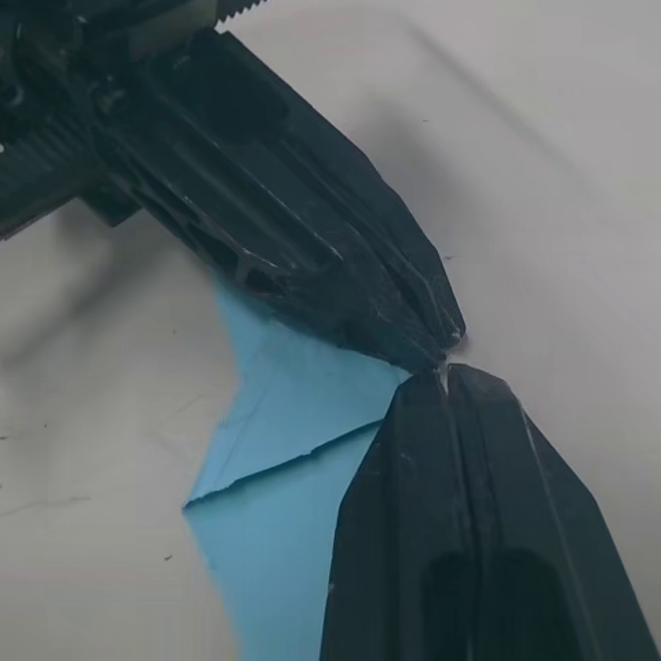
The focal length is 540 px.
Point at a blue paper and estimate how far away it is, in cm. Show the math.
Pixel: (273, 481)
Edges: (226, 606), (311, 337)
Span in pixels = √((311 - 226)² + (606 - 337)²) = 282 px
Actual span ≈ 4.9 cm
Distance from the camera = focal length · actual span / span in pixels = 540 · 4.9 / 282 = 9.4 cm
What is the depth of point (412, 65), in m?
0.172
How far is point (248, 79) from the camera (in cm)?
10.5
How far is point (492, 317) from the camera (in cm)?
11.3
